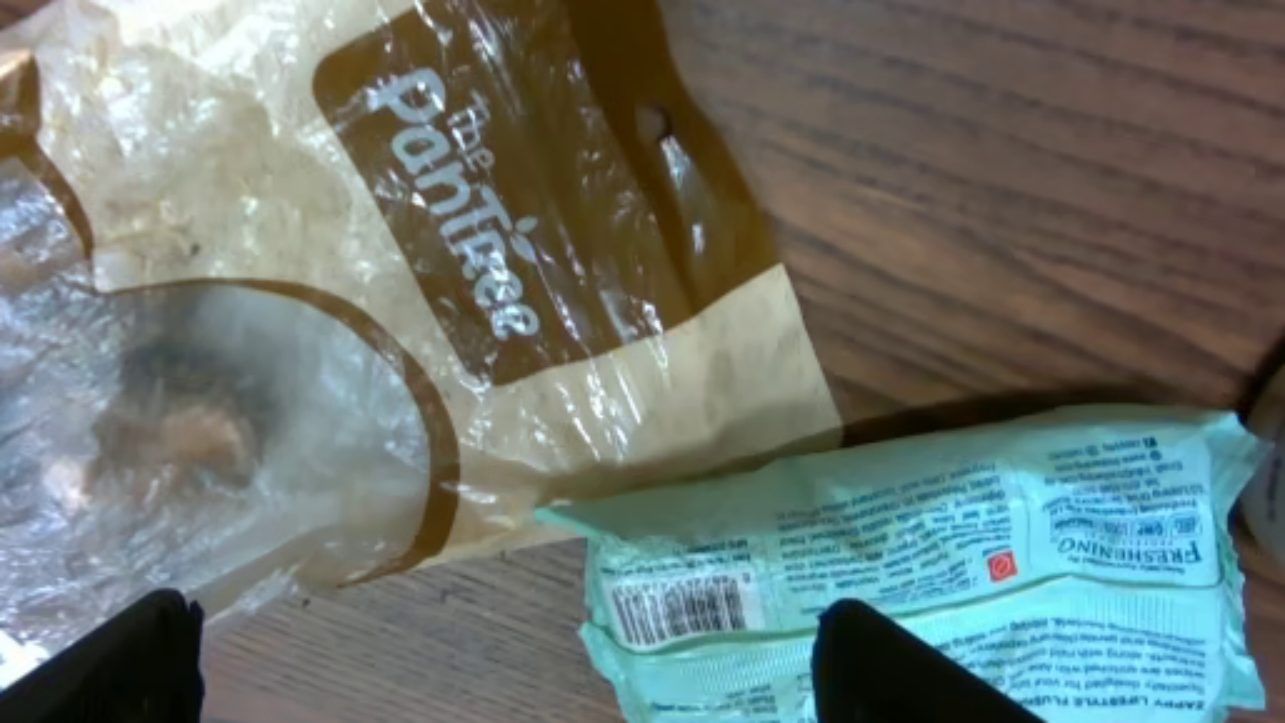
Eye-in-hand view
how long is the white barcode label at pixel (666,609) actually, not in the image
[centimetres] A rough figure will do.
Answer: 3 cm
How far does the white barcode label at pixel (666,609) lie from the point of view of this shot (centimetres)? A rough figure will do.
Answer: 16 cm
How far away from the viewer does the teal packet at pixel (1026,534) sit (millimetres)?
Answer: 141 mm
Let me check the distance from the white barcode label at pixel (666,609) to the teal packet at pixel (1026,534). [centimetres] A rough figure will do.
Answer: 6 cm
